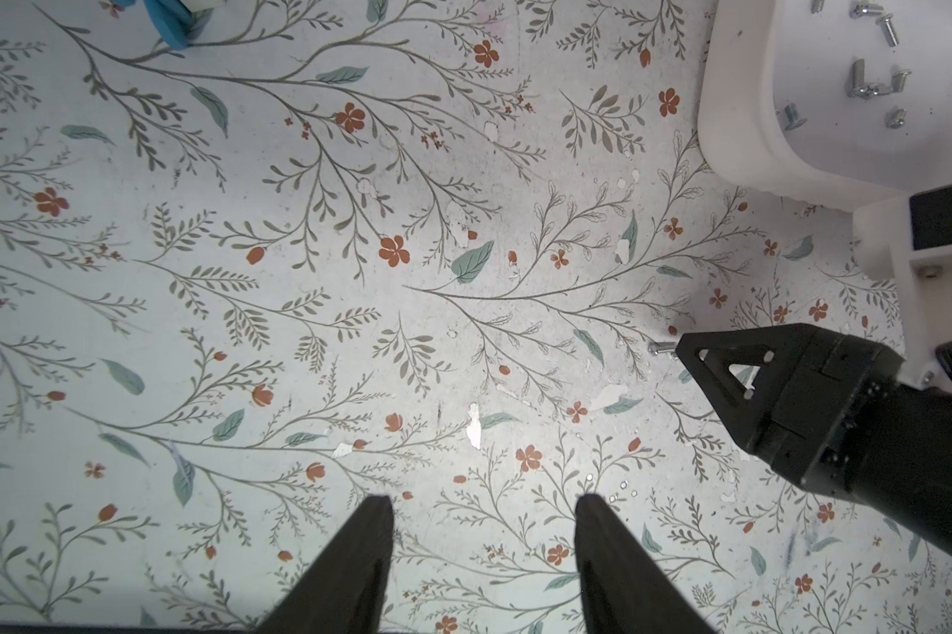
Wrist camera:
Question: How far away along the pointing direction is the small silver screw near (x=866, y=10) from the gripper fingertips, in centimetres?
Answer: Still 25 centimetres.

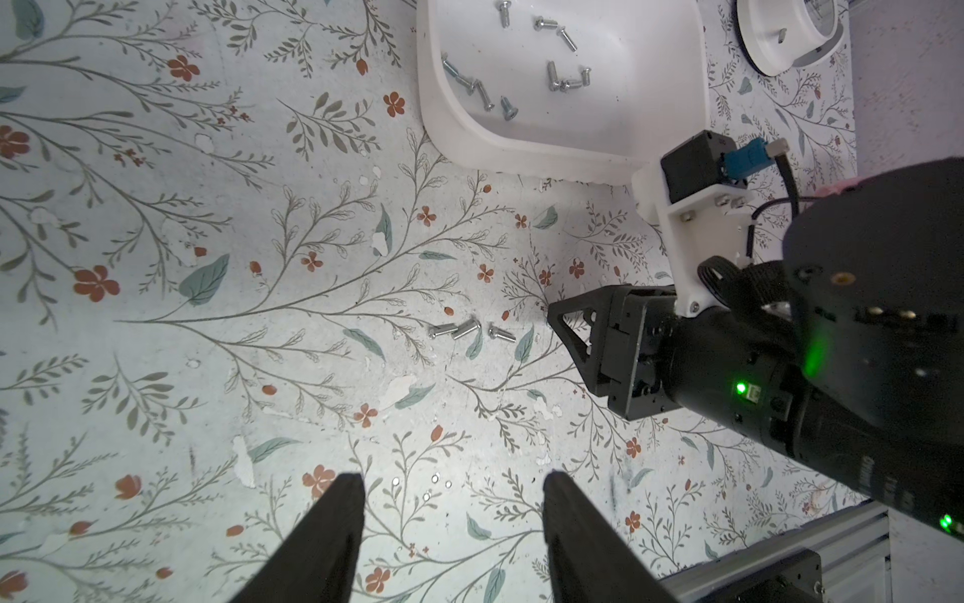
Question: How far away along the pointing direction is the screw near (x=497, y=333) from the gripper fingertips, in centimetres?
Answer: Still 16 centimetres.

